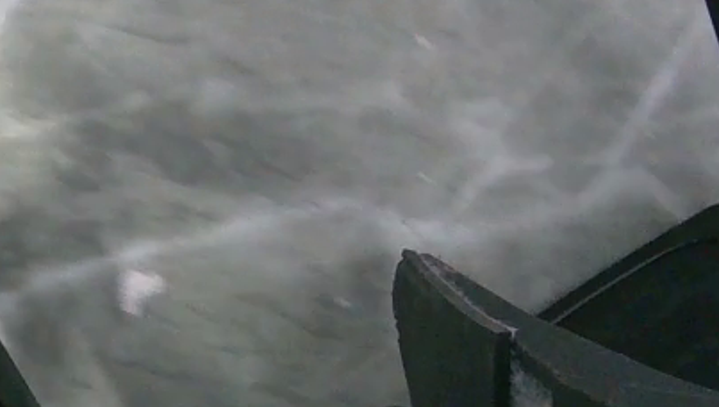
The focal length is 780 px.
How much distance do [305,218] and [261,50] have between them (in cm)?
3.5

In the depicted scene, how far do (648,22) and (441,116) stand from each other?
4.8 cm

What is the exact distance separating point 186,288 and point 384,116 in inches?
2.10

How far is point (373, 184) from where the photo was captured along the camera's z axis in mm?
162

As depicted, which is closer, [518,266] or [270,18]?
[270,18]

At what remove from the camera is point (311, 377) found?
16.6 cm

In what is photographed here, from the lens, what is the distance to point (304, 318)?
0.163m

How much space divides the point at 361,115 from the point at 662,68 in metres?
0.065

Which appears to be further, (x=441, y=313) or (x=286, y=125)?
(x=286, y=125)

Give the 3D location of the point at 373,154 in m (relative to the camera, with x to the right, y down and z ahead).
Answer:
(0.002, -0.010, 0.161)

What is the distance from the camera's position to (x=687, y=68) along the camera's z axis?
0.576 ft

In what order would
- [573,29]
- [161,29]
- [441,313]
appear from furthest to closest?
[573,29] → [161,29] → [441,313]

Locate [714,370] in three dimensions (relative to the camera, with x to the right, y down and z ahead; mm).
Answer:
(61, 29, 151)

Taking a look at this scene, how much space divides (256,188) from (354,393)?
0.049m

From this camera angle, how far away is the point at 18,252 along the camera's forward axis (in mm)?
145

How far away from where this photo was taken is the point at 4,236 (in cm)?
14.4

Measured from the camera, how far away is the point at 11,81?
0.139 m

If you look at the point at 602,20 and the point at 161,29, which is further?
the point at 602,20

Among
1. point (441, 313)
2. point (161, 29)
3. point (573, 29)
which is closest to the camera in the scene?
point (441, 313)

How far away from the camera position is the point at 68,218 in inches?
5.78

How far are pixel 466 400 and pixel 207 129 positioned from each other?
0.072m

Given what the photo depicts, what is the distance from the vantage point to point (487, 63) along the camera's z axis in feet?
0.537

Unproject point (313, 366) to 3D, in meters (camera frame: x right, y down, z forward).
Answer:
(-0.010, 0.034, 0.166)
